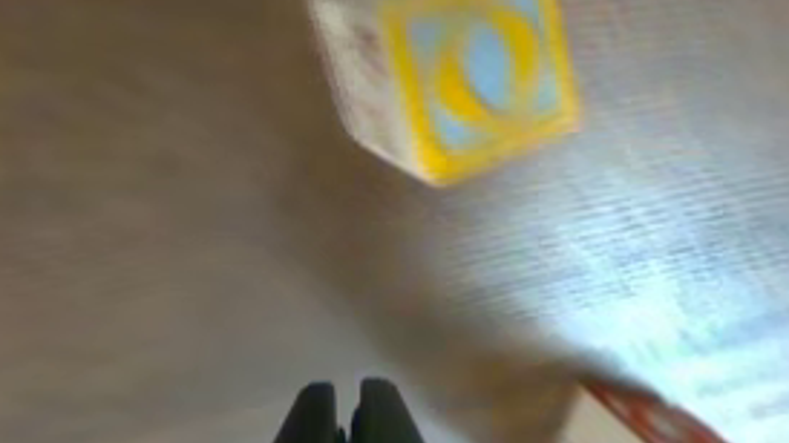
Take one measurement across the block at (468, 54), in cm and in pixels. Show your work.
Real span ~ 4.1 cm
Opposite edges: (334, 94), (560, 28)
Span in the image = sqrt((560 - 334)**2 + (94 - 28)**2) = 235 px
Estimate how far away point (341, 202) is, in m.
0.175
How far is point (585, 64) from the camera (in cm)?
19.1
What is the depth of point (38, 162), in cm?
15.4
